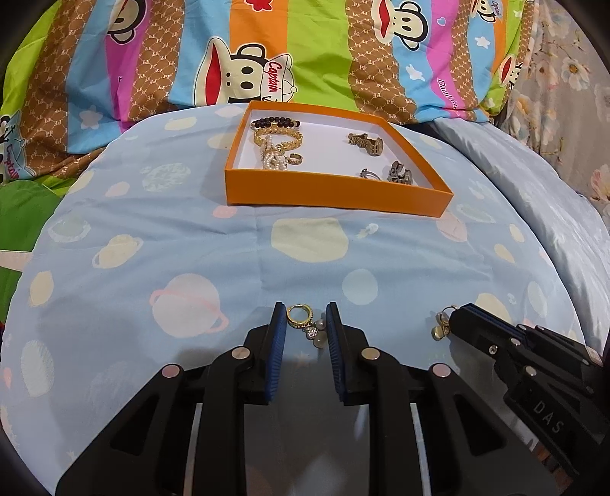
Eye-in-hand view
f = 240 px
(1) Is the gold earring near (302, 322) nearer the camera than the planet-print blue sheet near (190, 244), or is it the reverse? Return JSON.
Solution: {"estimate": "gold earring"}
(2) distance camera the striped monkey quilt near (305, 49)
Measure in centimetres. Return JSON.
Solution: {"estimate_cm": 37.4}
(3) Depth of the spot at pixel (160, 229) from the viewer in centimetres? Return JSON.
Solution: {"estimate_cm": 15.2}
